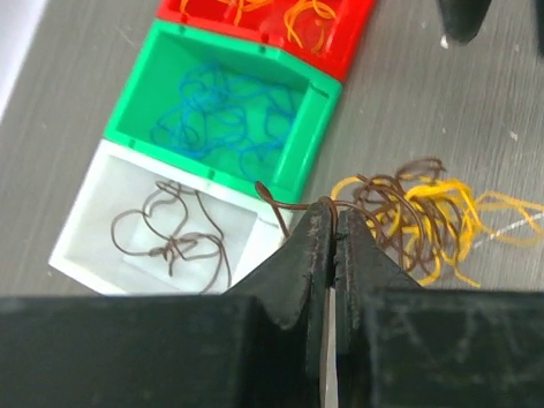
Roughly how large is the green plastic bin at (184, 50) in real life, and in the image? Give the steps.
Actual span ≈ 18.4 cm
Edges: (132, 72), (320, 144)
Span in the image = √((320 − 132)² + (144 − 72)²) = 201 px
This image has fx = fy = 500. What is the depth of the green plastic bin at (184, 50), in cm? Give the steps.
Distance from the camera = focal length × actual span / span in the image = 500 × 18.4 / 201 = 45.8 cm
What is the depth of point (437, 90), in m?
0.445
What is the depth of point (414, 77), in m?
0.454
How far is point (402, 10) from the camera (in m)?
0.473
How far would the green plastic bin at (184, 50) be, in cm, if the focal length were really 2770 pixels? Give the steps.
Distance from the camera = focal length × actual span / span in the image = 2770 × 18.4 / 201 = 253.6 cm
